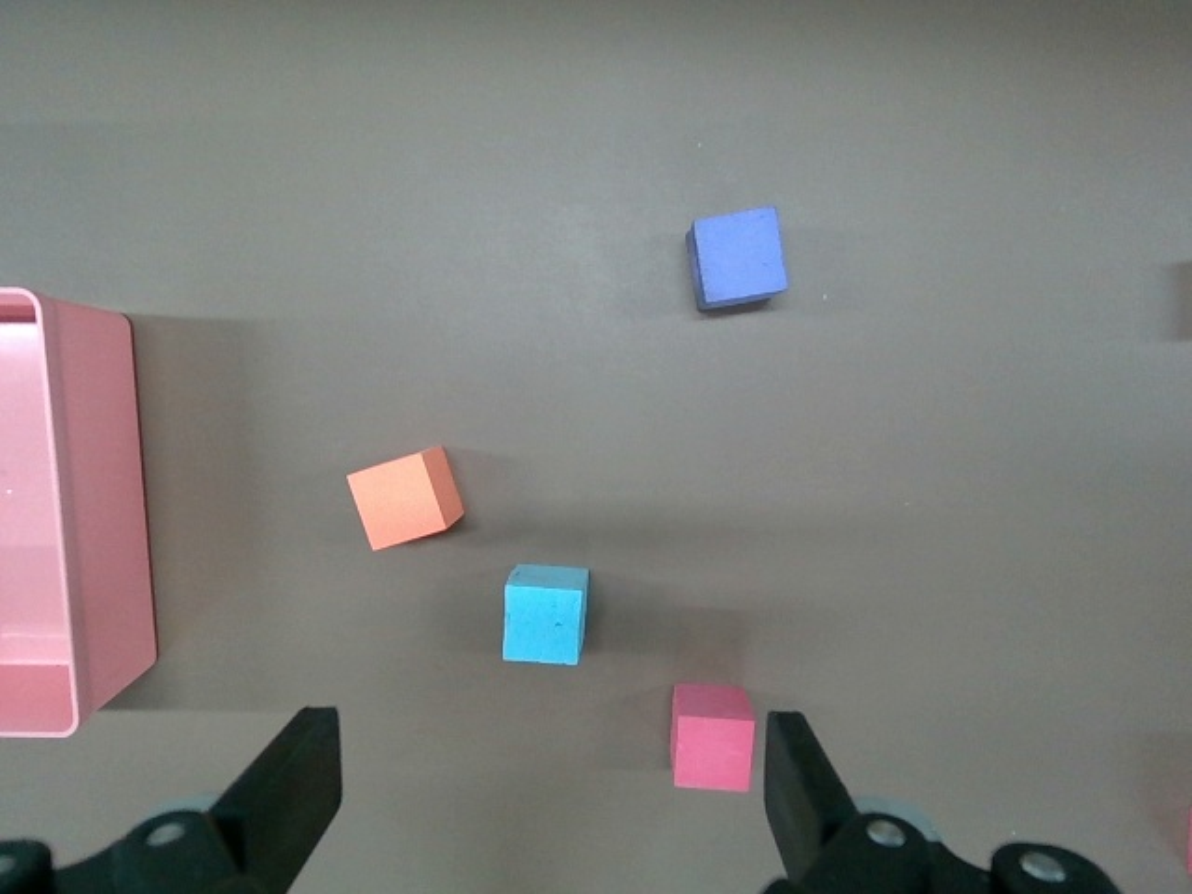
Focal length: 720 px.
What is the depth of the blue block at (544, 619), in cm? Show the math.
Physical size ≈ 7.5 cm
Endpoints: (541, 662), (548, 566)
Size in pixels = √((548 − 541)² + (662 − 566)²) = 96 px
Distance from the camera = focal length × physical size / size in pixels = 720 × 7.5 / 96 = 56.2 cm
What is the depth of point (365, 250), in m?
0.57
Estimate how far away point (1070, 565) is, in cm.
58.3
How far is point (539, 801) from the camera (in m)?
0.63
